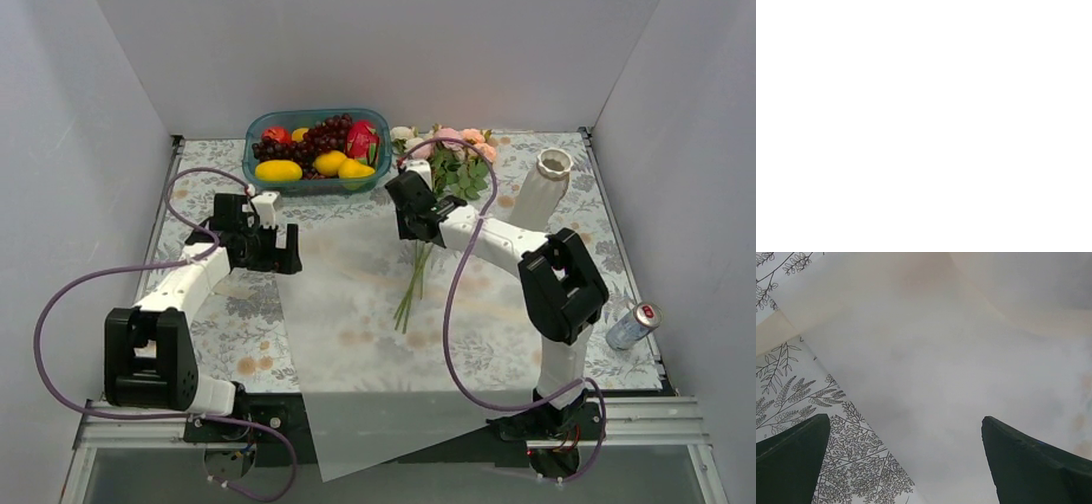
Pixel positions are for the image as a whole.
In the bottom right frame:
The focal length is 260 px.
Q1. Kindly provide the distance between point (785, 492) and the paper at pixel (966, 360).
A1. 16.9 cm.

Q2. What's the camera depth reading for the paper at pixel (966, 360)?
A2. 22.5 cm.

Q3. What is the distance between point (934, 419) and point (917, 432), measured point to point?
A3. 1.8 cm.

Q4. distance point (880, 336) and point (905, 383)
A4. 4.3 cm.

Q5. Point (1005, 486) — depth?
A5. 11.5 cm.

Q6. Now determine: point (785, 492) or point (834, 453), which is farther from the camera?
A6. Point (834, 453).

